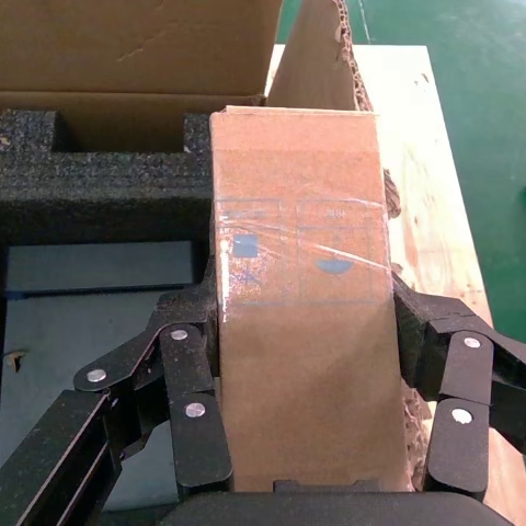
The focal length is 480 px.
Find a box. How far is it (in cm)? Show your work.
Position in the image: (302, 330)
Edges: (219, 309), (391, 294)
Size in the image = sqrt((391 - 219)**2 + (309 - 294)**2) = 173 px
Real size ~ 5.1 cm
Distance from the camera = focal length * real size / size in the image = 480 * 5.1 / 173 = 14.2 cm
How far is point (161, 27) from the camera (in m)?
0.304
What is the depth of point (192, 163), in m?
0.353
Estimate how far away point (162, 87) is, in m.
0.356
